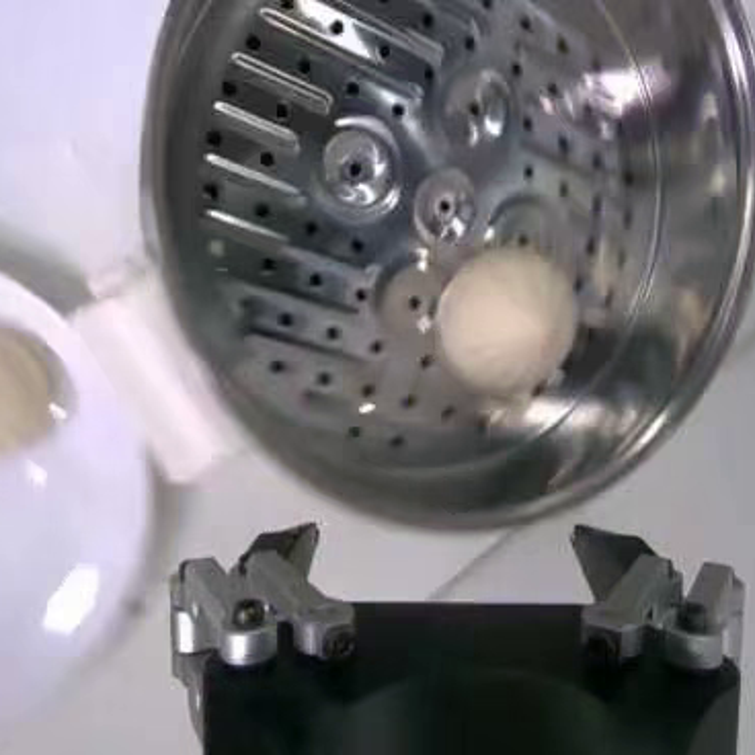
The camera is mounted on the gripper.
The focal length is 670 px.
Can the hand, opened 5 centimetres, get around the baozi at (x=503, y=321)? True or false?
False.
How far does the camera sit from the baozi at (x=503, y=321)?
32.9 centimetres, roughly.
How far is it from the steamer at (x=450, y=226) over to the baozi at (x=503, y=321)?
6.2 centimetres or so.
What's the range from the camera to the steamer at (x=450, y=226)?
Roughly 35.3 centimetres.
